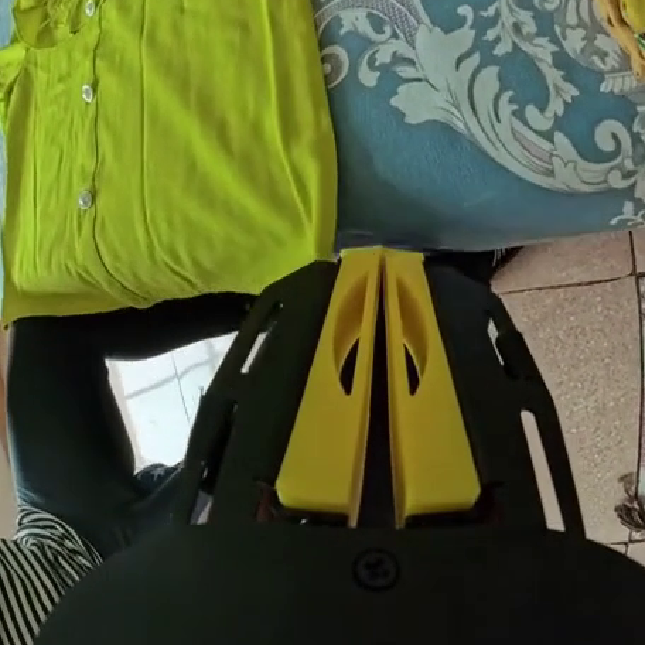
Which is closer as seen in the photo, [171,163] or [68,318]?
[171,163]

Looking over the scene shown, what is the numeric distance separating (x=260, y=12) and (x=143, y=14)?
180mm

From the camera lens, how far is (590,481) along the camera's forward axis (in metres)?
0.70

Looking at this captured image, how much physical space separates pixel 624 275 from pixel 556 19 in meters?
0.62

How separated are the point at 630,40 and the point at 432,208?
0.480ft

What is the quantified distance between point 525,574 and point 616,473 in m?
0.90

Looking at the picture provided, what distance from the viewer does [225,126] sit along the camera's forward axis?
0.27m

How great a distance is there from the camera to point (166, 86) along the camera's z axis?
30.1cm

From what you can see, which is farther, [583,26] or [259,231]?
[259,231]

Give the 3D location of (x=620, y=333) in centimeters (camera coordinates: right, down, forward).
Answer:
(55.3, 3.7, 61.3)

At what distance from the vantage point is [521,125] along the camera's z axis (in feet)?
0.57

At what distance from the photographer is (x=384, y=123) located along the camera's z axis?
0.694ft

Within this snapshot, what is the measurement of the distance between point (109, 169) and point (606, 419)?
2.990ft

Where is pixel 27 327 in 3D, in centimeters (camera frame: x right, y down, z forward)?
(-45.9, 2.2, 53.4)

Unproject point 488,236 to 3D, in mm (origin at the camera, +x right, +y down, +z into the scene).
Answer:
(108, -54, 238)

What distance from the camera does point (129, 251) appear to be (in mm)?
361

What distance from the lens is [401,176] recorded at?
0.22m

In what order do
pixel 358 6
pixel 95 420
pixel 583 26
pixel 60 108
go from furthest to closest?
1. pixel 95 420
2. pixel 60 108
3. pixel 358 6
4. pixel 583 26

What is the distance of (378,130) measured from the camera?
21.5 centimetres

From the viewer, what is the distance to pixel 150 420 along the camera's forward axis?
172.9 centimetres

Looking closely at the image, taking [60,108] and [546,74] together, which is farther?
[60,108]

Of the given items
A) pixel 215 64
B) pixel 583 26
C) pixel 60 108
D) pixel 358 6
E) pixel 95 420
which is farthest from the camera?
pixel 95 420

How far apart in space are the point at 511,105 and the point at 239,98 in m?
0.19
